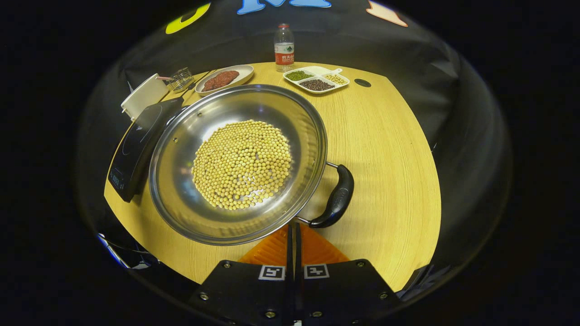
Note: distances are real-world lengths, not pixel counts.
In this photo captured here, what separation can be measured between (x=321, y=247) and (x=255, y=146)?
0.179 metres

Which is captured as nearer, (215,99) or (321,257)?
(321,257)

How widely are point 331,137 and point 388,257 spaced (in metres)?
0.250

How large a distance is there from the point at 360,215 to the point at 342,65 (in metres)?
0.587

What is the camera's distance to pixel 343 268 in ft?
0.196

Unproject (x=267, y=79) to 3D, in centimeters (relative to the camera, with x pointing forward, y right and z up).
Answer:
(37.0, -7.2, 30.5)

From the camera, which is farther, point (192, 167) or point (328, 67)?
point (328, 67)

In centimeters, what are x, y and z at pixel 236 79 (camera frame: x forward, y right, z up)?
(37.7, -18.1, 32.7)

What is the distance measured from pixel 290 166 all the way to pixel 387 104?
33.1cm

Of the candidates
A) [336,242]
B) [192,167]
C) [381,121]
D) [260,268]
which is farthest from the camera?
[381,121]

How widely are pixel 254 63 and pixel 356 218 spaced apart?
0.696 m

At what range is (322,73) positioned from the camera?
345 mm

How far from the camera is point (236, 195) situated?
184 mm

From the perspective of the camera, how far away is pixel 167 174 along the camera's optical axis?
177mm

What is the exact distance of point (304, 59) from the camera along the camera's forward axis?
42.3cm

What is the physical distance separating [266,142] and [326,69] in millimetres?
385

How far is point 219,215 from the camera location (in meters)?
0.165

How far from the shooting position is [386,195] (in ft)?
0.612

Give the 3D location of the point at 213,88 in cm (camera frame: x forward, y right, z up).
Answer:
(33.3, -23.4, 26.6)

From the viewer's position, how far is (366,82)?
34.5 cm

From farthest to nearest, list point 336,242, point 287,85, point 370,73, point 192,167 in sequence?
point 370,73
point 287,85
point 192,167
point 336,242

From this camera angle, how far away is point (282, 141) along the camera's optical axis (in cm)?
21.5

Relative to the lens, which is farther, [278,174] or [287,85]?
[287,85]
